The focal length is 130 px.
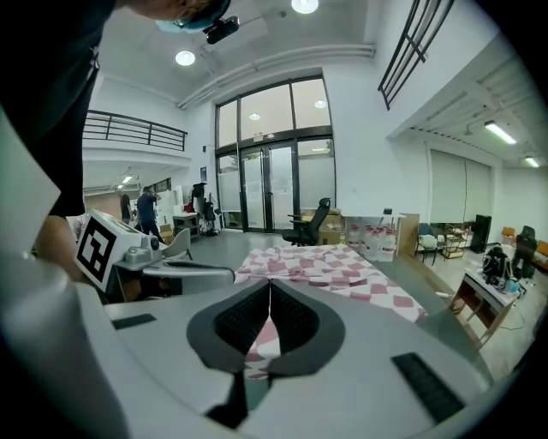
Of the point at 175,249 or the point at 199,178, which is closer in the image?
the point at 175,249

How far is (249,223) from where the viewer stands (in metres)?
3.916

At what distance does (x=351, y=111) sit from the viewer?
216.5 centimetres

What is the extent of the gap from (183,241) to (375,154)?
380.0cm

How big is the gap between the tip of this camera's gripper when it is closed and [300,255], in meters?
0.752

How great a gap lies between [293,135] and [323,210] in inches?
84.87

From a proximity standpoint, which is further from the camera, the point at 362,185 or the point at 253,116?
the point at 253,116

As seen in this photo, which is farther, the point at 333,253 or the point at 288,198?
the point at 288,198

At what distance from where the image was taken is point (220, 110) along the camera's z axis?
11.648ft

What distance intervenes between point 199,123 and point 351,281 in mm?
5451

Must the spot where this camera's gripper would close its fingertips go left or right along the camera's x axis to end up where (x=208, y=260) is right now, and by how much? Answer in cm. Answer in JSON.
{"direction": "left", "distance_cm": 121.6}

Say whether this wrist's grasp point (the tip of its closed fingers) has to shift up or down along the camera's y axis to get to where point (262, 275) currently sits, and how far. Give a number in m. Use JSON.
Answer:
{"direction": "down", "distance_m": 0.217}

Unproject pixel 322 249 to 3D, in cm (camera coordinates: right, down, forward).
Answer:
(34.8, 22.6, 85.2)

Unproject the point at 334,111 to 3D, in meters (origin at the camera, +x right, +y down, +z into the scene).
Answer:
(1.427, -2.445, 2.309)

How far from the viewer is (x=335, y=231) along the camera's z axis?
84.43 inches

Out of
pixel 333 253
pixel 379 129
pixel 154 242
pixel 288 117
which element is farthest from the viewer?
pixel 288 117

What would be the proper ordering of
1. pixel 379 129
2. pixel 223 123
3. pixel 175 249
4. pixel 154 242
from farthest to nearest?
1. pixel 223 123
2. pixel 379 129
3. pixel 175 249
4. pixel 154 242

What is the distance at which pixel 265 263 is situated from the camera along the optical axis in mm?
719

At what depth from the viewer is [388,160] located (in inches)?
83.63

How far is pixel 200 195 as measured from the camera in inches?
138.96

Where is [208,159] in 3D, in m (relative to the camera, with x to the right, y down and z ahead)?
(-2.005, -1.809, 3.640)

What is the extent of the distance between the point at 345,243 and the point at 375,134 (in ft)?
8.168

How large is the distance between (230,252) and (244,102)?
439.7 cm

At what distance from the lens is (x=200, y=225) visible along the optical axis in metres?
3.690

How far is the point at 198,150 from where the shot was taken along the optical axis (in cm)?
372.9

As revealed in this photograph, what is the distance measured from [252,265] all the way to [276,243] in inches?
92.84

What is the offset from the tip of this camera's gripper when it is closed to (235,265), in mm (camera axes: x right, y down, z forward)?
(-636, 776, 2008)
